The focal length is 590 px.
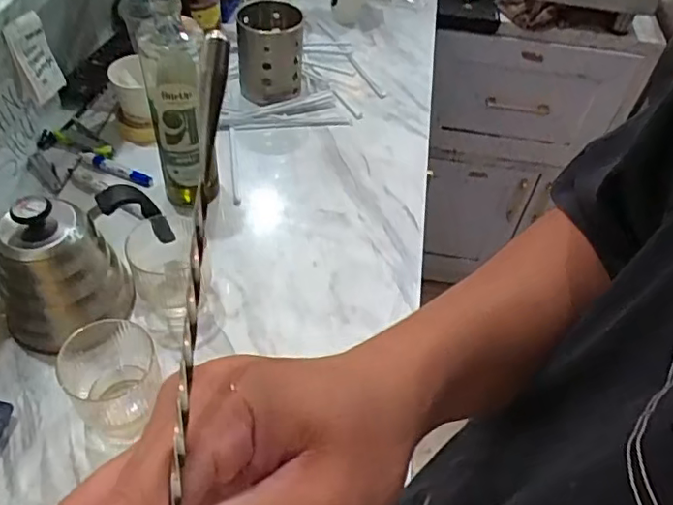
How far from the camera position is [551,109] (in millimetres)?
1297

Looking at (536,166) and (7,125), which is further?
(536,166)

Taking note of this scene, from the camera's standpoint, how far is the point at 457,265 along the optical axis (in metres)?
1.64

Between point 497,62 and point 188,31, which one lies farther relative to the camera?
point 497,62

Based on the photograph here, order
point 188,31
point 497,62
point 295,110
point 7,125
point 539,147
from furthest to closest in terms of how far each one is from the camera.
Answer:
point 539,147 > point 497,62 > point 295,110 > point 7,125 > point 188,31

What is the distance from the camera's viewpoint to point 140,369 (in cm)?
59.0

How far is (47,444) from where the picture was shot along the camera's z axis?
555 mm

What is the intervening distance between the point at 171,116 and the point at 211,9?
38.5 centimetres

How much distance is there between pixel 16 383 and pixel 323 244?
374mm

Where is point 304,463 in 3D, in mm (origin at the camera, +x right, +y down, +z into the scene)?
(-10, 66, 183)

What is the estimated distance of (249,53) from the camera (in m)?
0.86

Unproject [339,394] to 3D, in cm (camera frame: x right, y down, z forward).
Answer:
(0.1, 4.9, 20.1)

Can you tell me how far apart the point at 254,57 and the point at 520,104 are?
2.172ft

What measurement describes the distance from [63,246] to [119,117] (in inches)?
14.96

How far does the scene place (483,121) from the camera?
1304mm

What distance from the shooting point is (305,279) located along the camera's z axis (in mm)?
715

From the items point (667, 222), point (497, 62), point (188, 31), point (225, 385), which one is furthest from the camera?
point (497, 62)

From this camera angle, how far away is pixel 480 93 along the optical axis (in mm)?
1228

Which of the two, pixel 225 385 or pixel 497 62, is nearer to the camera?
pixel 225 385

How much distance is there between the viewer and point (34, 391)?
1.944 ft

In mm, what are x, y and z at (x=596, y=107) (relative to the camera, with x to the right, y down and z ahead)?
(550, -308, 1251)

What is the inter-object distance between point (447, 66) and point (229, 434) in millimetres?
1072

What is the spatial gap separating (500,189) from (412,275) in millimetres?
827
